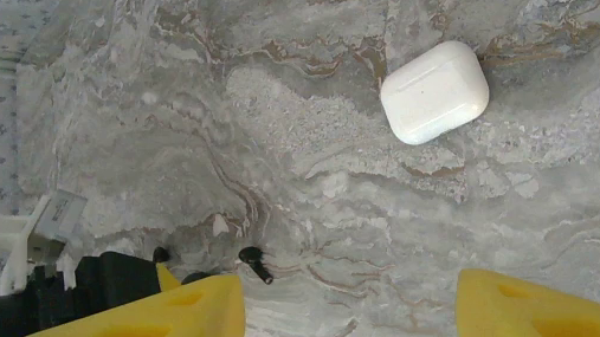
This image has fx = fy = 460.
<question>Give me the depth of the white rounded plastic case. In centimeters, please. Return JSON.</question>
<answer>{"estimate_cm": 24.2}</answer>
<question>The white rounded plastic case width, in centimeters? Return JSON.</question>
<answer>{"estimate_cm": 5.8}</answer>
